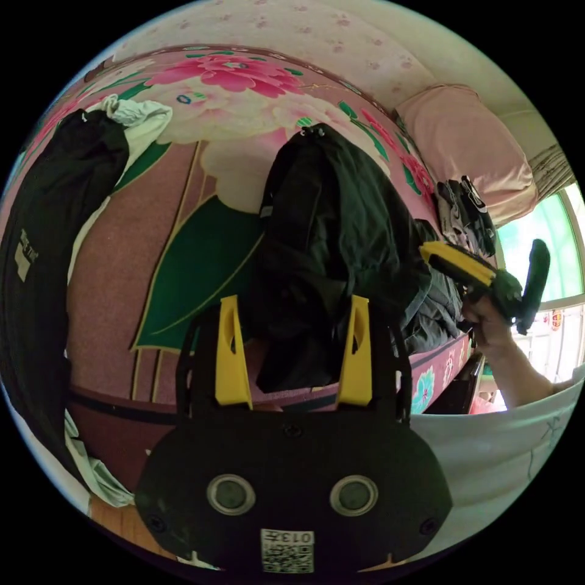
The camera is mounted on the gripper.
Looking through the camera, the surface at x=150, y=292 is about 13.5 cm away.
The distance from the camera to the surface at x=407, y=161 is 56.8 cm.
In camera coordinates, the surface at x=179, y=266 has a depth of 15.1 cm.
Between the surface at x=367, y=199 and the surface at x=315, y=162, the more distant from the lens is the surface at x=367, y=199.
